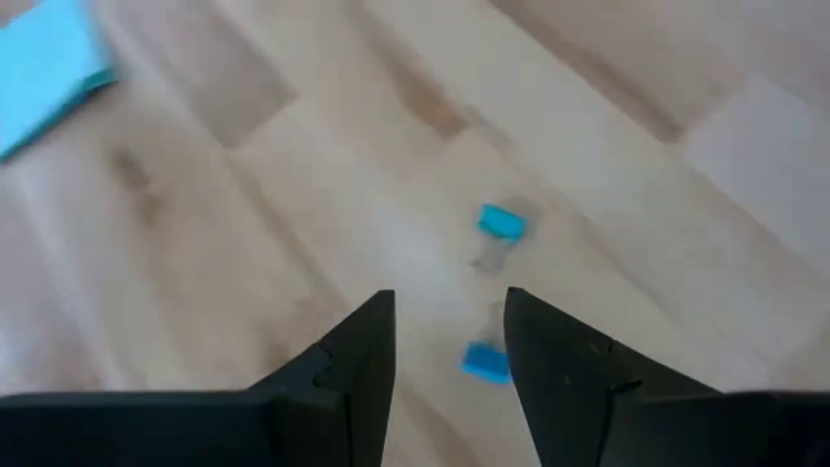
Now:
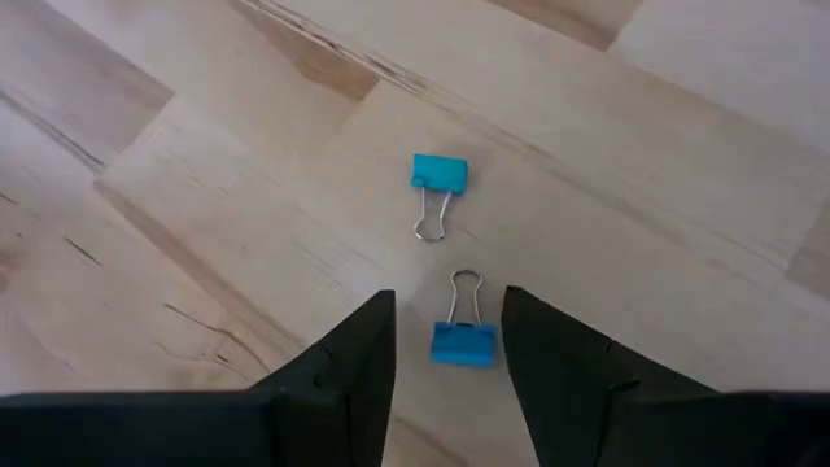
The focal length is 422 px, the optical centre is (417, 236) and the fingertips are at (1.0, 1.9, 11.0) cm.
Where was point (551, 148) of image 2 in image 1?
[597, 222]
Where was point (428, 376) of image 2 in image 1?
[459, 383]
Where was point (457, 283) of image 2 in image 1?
[495, 314]
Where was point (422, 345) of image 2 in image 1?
[455, 357]
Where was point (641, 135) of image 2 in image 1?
[677, 228]
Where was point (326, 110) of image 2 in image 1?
[418, 143]
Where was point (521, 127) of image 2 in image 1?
[579, 198]
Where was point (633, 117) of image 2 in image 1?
[675, 211]
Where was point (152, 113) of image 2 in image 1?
[277, 108]
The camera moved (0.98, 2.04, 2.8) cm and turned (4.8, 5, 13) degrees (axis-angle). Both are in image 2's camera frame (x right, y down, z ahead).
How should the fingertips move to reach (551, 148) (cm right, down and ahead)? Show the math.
Same point in image 1: (597, 222)
Lens distortion: small
Without the rotation = (597, 222) rotated by (-4.8, -5, -13) degrees = (551, 222)
Shift in y = 222 - 148 = 74 px
Pixels from centre = 222 - 236 = -14 px
Depth = (focal length * move down - pixels from centre * move ahead) / shift = (422 * 2.04 - (-14) * 2.8) / 74 = (860.88 - (-39.2)) / 74 = 900.08 / 74 = 12.2 cm
Right of the camera = (x - centre x) * depth / focal length = (551 - 417) * 12.2 / 422 = 3.9 cm
Down from the camera = (y - centre y) * depth / focal length = (148 - 236) * 12.2 / 422 = -2.5 cm
From the fingertips = (right, down, depth) - fingertips = (3.9, -2.5, 12.2) - (1.0, 1.9, 11.0) = (2.9, -4.4, 1.2) cm
Between the fingers? no
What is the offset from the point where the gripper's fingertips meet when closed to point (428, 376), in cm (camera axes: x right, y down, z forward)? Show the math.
Same point in image 1: (459, 383)
Lens distortion: small
Without the rotation = (459, 383) rotated by (-4.8, -5, -13) degrees = (460, 413)
Shift in y = 413 - 376 = 37 px
Pixels from centre = 413 - 236 = 177 px
Depth = (focal length * move down - pixels from centre * move ahead) / shift = (422 * 2.04 - 177 * 2.8) / 37 = (860.88 - 495.6) / 37 = 365.28 / 37 = 9.9 cm
Right of the camera = (x - centre x) * depth / focal length = (428 - 417) * 9.9 / 422 = 0.3 cm
Down from the camera = (y - centre y) * depth / focal length = (376 - 236) * 9.9 / 422 = 3.3 cm
From the fingertips = (right, down, depth) - fingertips = (0.3, 3.3, 9.9) - (1.0, 1.9, 11.0) = (-0.7, 1.4, -1.1) cm
Between the fingers? yes
